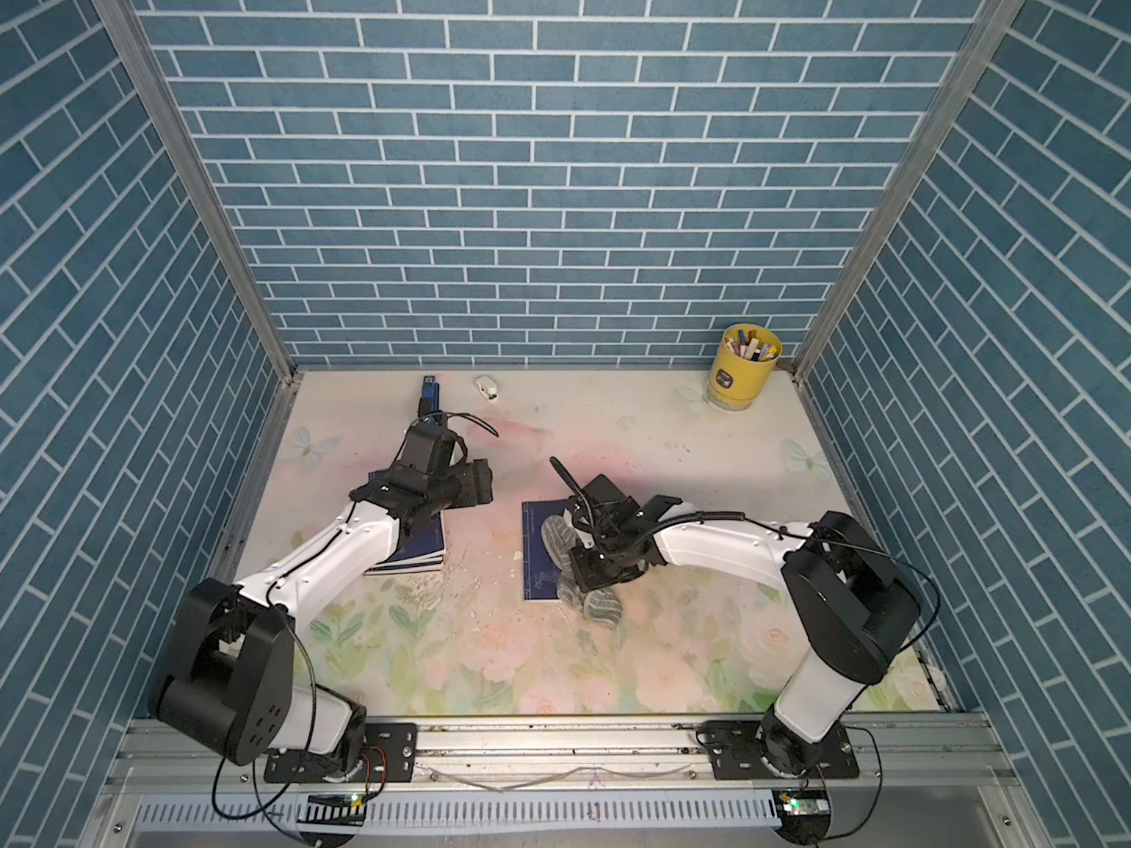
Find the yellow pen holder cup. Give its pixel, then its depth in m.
(742, 373), 1.087 m
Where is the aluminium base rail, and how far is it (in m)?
(537, 784), 0.733 m
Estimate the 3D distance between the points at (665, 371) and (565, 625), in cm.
65.8
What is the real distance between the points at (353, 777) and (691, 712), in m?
0.482
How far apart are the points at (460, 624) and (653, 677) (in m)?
0.308
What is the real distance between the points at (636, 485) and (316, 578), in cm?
69.3
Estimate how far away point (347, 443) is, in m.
1.104
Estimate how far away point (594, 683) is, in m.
0.815
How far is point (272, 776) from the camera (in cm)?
73.2
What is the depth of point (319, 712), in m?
0.589
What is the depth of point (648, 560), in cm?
67.8
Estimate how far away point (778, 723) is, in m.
0.659
